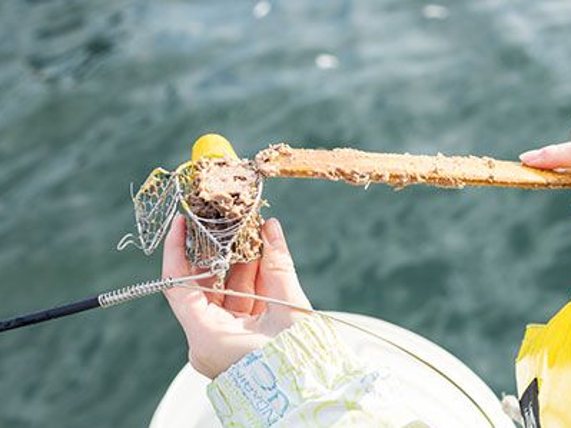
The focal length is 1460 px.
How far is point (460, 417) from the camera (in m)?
1.172
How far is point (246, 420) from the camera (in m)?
0.857
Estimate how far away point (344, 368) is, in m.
0.873
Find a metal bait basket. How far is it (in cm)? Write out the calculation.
Position in the image: (201, 229)
Edge pixels: (133, 199), (259, 244)
Apparent span = sqrt((259 - 133)^2 + (244 - 199)^2) = 134 px
Physical span ≈ 8.8 cm
Distance from the camera = focal length * physical span / apparent span = 1460 * 8.8 / 134 = 95.9 cm
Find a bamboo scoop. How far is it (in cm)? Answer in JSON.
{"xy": [425, 169], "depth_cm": 101.2}
